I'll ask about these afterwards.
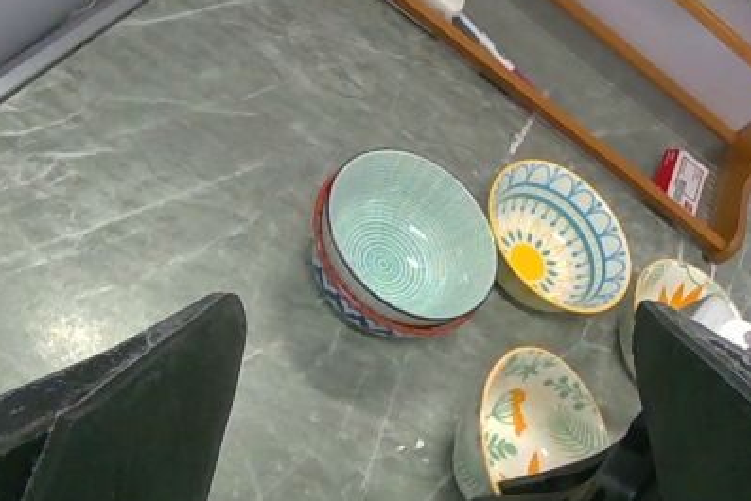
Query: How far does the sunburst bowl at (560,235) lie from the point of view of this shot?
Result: It's roughly 571 mm from the lens.
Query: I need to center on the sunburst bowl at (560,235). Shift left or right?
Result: Confirmed: right.
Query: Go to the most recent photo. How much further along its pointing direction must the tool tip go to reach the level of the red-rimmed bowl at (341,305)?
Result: Looks like 150 mm.
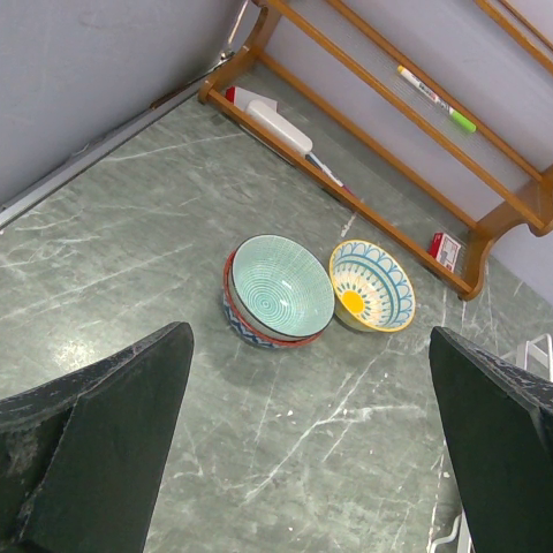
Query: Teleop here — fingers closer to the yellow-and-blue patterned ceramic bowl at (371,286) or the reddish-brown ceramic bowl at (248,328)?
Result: I'd say the reddish-brown ceramic bowl.
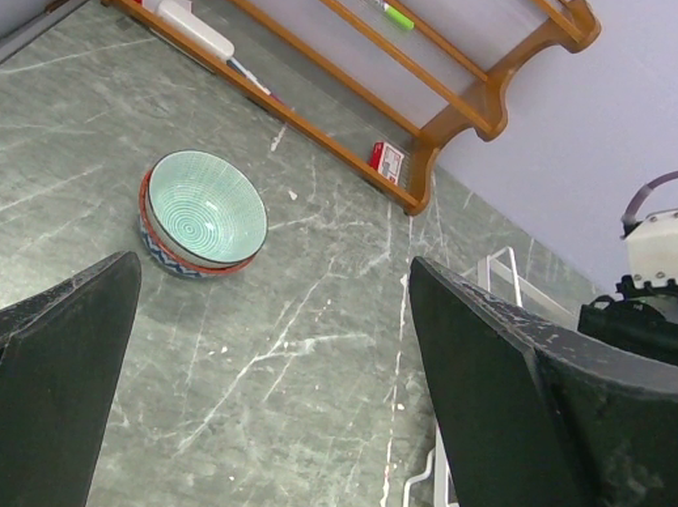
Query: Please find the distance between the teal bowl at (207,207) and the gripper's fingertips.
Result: 323 mm from the fingertips.
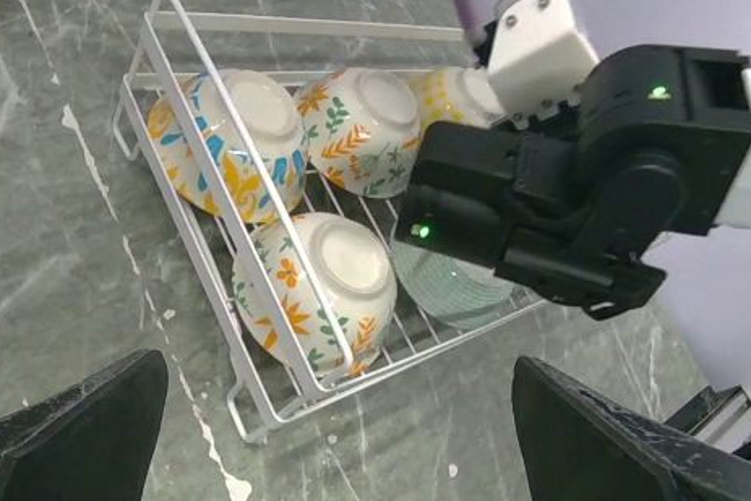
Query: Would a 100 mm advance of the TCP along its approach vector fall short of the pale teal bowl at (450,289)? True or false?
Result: true
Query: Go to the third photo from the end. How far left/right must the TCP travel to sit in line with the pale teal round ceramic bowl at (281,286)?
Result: 36 mm left, roughly.
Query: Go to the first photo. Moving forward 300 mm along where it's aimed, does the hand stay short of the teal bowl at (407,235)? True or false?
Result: false
